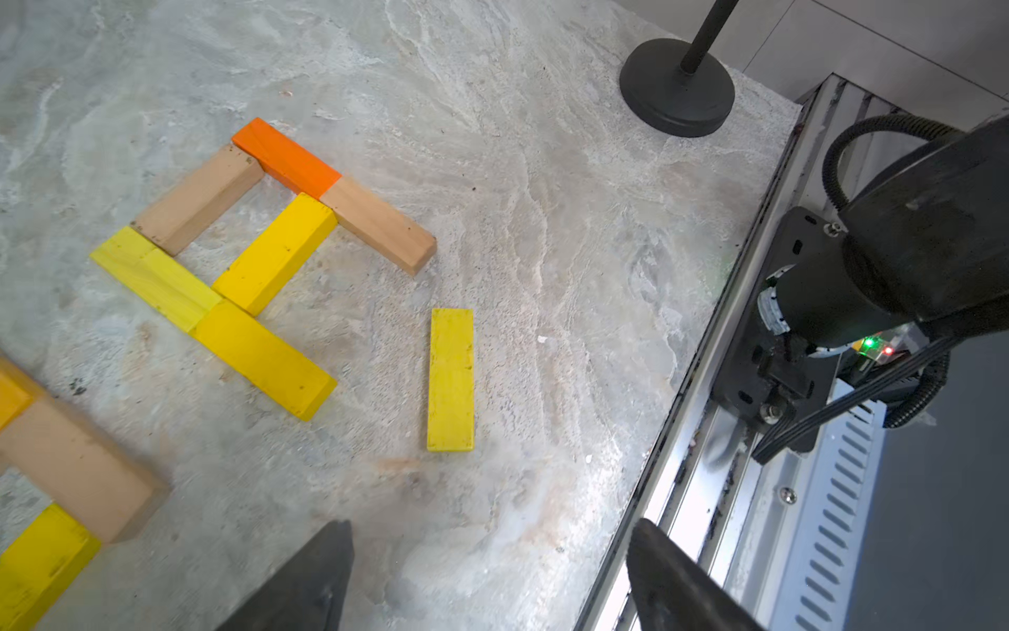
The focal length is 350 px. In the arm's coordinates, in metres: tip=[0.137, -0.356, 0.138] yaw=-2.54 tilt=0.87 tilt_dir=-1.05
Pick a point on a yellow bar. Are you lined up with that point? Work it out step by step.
Yellow bar: at (127, 255)
Where the gripper would land if lowered vertically: (468, 508)
Error right in the image ≈ -0.229 m
Error up in the image ≈ 0.144 m
Image right, in the arm's axes = (cos(yaw), sin(yaw)) = (cos(-2.54), sin(-2.54)) = (-0.824, -0.566)
Image up, in the arm's axes = (-sin(yaw), cos(yaw)) = (0.566, -0.824)
Move = error right * image right + error up * image up = -0.229 * (-0.824, -0.566) + 0.144 * (0.566, -0.824) = (0.270, 0.011) m
Target = tip + move = (0.137, -0.356) + (0.270, 0.011) = (0.407, -0.345) m
Distance to move = sqrt(0.270^2 + 0.011^2) = 0.270 m
Lined up (within 0.02 m)? 0.270 >= 0.02, so no
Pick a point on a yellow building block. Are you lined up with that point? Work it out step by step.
Yellow building block: at (236, 338)
Where the gripper would land if lowered vertically: (468, 508)
Error right in the image ≈ -0.148 m
Error up in the image ≈ 0.092 m
Image right, in the arm's axes = (cos(yaw), sin(yaw)) = (cos(-2.54), sin(-2.54)) = (-0.824, -0.566)
Image up, in the arm's axes = (-sin(yaw), cos(yaw)) = (0.566, -0.824)
Move = error right * image right + error up * image up = -0.148 * (-0.824, -0.566) + 0.092 * (0.566, -0.824) = (0.174, 0.008) m
Target = tip + move = (0.137, -0.356) + (0.174, 0.008) = (0.311, -0.348) m
Distance to move = sqrt(0.174^2 + 0.008^2) = 0.174 m
Lined up (within 0.02 m)? 0.174 >= 0.02, so no
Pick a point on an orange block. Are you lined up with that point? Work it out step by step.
Orange block: at (289, 163)
Where the gripper would land if lowered vertically: (468, 508)
Error right in the image ≈ -0.143 m
Error up in the image ≈ 0.226 m
Image right, in the arm's axes = (cos(yaw), sin(yaw)) = (cos(-2.54), sin(-2.54)) = (-0.824, -0.566)
Image up, in the arm's axes = (-sin(yaw), cos(yaw)) = (0.566, -0.824)
Move = error right * image right + error up * image up = -0.143 * (-0.824, -0.566) + 0.226 * (0.566, -0.824) = (0.246, -0.105) m
Target = tip + move = (0.137, -0.356) + (0.246, -0.105) = (0.383, -0.461) m
Distance to move = sqrt(0.246^2 + (-0.105)^2) = 0.267 m
Lined up (within 0.02 m)? 0.267 >= 0.02, so no
